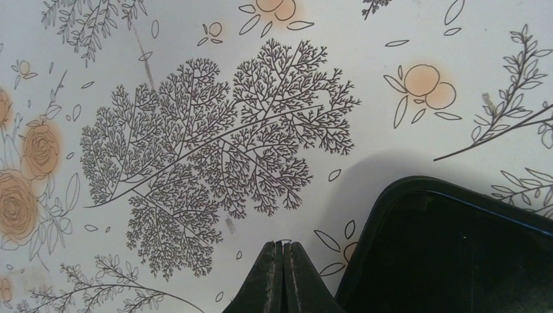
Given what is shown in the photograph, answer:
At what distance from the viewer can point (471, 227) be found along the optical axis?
0.08 m

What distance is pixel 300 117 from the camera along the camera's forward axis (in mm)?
101

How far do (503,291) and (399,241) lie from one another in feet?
0.10

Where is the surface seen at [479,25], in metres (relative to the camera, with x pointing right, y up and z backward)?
(0.060, 0.038, -0.082)

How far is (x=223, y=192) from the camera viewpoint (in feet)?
0.37

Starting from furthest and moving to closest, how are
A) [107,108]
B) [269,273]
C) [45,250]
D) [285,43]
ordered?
[45,250]
[107,108]
[285,43]
[269,273]

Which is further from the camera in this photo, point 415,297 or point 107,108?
point 107,108

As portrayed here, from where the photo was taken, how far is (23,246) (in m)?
0.16

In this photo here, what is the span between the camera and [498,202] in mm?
77

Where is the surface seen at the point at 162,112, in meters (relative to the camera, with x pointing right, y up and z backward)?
(-0.049, 0.018, -0.120)

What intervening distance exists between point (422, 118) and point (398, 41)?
0.03m

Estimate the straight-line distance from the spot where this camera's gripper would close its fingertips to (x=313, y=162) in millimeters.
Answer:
34

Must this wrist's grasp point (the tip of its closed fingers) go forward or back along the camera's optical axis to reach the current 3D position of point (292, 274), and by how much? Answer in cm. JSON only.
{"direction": "back", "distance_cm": 2.7}

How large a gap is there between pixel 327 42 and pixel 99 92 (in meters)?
0.11

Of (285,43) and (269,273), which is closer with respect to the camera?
(269,273)

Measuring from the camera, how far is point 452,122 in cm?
8.6

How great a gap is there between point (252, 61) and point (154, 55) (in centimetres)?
4.6

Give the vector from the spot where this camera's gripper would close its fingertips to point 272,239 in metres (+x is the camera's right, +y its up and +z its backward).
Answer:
(-0.004, 0.002, -0.013)

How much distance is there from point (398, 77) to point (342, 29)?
0.98 inches

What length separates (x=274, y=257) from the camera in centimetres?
7.9

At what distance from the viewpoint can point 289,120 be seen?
0.10 metres

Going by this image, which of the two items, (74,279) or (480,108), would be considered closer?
(480,108)

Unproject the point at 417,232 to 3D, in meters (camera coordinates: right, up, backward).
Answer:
(0.041, -0.022, -0.082)

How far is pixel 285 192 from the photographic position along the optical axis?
105 millimetres

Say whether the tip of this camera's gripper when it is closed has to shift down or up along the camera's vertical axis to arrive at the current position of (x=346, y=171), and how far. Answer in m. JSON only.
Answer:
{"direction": "up", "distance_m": 0.029}

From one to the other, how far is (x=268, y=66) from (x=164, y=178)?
0.07 metres

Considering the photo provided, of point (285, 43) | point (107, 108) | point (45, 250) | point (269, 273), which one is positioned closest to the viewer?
point (269, 273)
